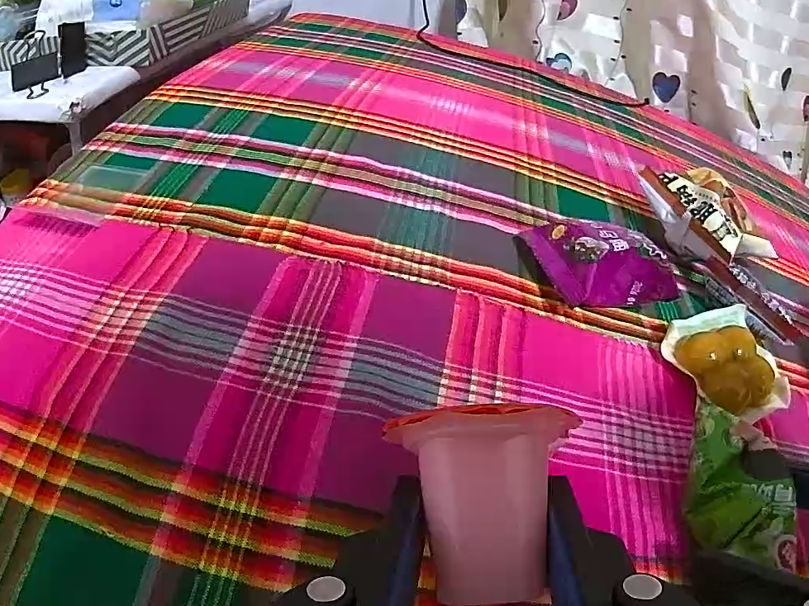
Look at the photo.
Suppose both were swapped for identical balls at the same spots. Which ball would appear larger, the purple packet at pixel 597,264 or the pink jelly cup?
A: the pink jelly cup
B: the purple packet
Answer: A
Would it be a mistake to say the purple packet at pixel 597,264 is farther from the camera than the pink jelly cup?
A: no
B: yes
Answer: A
Cropping slivers off the image's lower edge, which object is lost sooner, the purple packet at pixel 597,264 or the pink jelly cup?
A: the purple packet
B: the pink jelly cup
Answer: B
